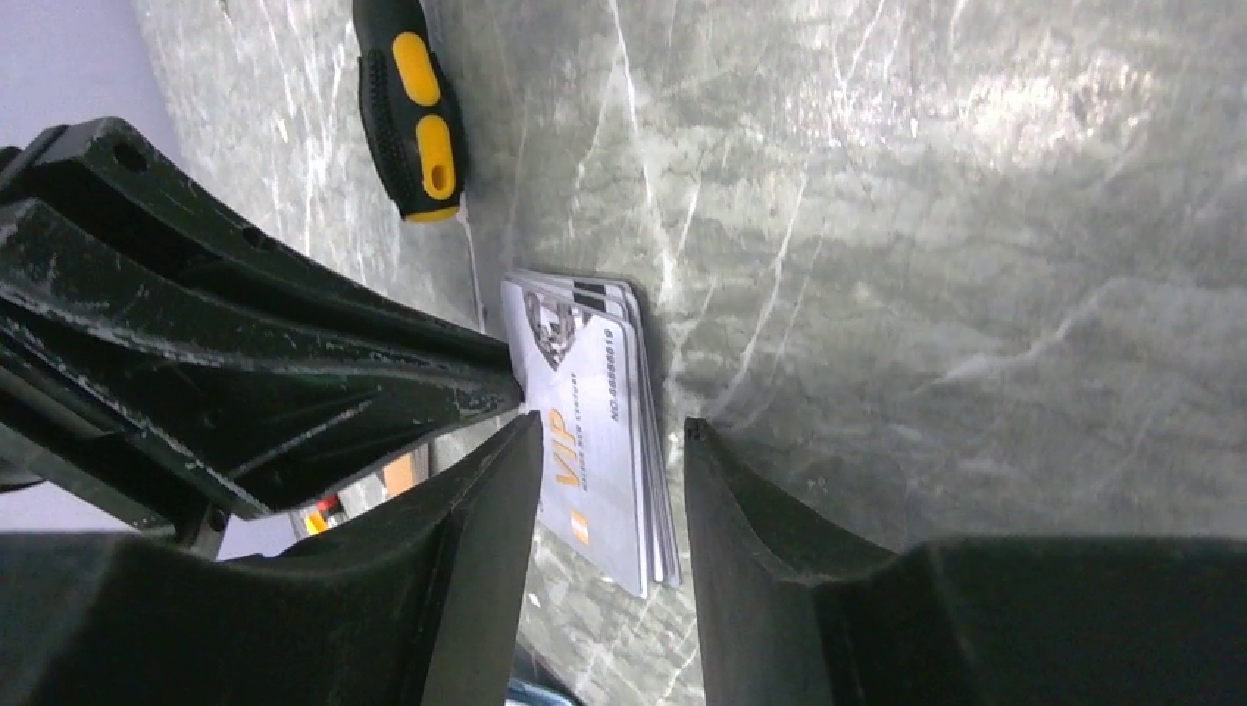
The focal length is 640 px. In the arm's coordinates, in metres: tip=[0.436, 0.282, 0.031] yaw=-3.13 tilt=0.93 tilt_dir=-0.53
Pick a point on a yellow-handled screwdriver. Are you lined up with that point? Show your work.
Yellow-handled screwdriver: at (409, 106)
Spot straight below the gripper: (646, 413)
Offset right in the picture ≈ -0.079 m
Offset up in the picture ≈ 0.067 m
Picture right, in the arm's axes = (cos(yaw), sin(yaw)) = (cos(-3.13), sin(-3.13)) = (-1.000, -0.012)
Picture up, in the arm's axes = (-sin(yaw), cos(yaw)) = (0.012, -1.000)
Move = offset right × picture right + offset up × picture up = -0.079 × (-1.000, -0.012) + 0.067 × (0.012, -1.000) = (0.080, -0.066) m
Goal = tip + move = (0.436, 0.282) + (0.080, -0.066) = (0.516, 0.216) m
Distance to move = √(0.080² + (-0.066)²) = 0.104 m
Lined up (within 0.02 m)? 0.104 ≥ 0.02, so no
